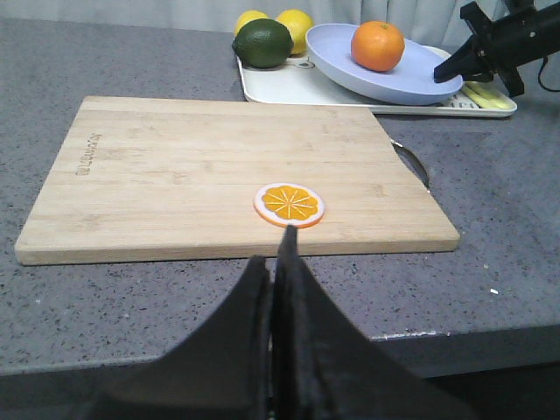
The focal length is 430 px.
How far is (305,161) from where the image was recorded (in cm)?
41.4

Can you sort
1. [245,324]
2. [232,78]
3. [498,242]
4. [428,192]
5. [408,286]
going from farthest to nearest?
1. [232,78]
2. [428,192]
3. [498,242]
4. [408,286]
5. [245,324]

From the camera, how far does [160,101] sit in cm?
48.3

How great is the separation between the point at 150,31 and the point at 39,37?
0.549ft

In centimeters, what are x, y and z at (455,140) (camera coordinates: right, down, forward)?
(21.2, -6.1, 52.3)

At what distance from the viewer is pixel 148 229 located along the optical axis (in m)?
0.313

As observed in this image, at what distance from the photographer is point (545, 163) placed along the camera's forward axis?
0.498 meters

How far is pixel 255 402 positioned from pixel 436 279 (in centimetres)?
29.1

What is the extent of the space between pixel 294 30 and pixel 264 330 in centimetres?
63.5

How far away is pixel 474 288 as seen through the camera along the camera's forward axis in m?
0.324

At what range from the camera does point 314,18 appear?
0.797 meters

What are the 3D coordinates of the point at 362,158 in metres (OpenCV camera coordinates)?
(0.082, -0.032, 0.431)

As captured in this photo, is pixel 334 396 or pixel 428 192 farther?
pixel 428 192

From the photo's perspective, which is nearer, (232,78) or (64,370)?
(64,370)

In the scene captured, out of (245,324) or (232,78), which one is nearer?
(245,324)

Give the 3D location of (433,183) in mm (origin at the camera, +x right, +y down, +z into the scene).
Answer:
(155, -7, 438)

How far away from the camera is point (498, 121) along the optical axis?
582mm

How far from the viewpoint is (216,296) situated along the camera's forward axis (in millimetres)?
291

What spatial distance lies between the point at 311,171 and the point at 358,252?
0.319ft

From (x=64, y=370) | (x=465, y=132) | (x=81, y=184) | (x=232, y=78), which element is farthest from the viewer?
(x=232, y=78)

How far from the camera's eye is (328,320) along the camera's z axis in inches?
3.35

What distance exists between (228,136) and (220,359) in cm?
37.9

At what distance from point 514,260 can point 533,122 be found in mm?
317
